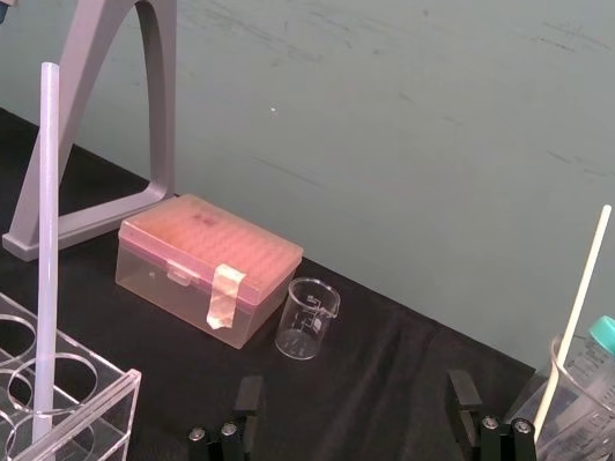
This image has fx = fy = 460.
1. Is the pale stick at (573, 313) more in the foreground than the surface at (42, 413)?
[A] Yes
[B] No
[B] No
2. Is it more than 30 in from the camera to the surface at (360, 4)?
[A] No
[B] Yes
[A] No
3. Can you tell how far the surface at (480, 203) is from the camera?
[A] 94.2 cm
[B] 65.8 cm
[B] 65.8 cm
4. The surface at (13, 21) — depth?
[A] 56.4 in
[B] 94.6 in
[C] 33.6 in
[C] 33.6 in
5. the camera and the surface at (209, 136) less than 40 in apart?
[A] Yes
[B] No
[A] Yes
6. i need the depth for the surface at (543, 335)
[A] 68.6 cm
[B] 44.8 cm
[A] 68.6 cm
